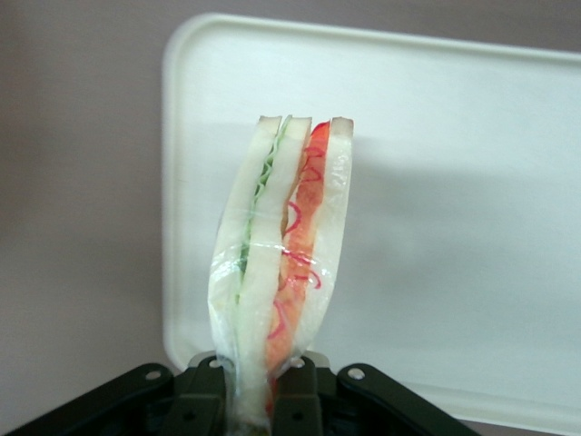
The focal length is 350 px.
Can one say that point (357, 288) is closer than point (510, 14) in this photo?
No

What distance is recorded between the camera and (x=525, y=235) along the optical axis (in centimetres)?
23.9

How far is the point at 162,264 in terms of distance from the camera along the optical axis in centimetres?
27.2

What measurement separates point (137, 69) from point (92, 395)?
0.20m

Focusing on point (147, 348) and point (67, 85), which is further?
point (147, 348)

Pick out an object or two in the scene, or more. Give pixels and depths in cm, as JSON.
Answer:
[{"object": "tray", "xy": [472, 182], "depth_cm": 23.2}, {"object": "sandwich", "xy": [282, 263], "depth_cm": 11.6}]

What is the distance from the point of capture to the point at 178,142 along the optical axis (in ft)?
0.79

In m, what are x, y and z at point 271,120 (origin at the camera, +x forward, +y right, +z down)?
(0.153, -0.009, -0.045)

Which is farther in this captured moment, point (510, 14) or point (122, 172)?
point (122, 172)

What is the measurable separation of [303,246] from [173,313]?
202 mm

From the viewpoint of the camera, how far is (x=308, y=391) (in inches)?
3.95

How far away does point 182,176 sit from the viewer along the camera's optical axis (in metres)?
0.25

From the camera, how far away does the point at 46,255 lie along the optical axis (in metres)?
0.28

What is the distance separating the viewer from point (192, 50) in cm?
22.1

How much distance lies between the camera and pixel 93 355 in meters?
0.31

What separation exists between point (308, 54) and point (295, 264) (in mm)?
155

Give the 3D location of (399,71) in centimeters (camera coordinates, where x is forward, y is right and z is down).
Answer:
(21.5, 6.6, -9.3)

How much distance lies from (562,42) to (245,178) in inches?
8.17
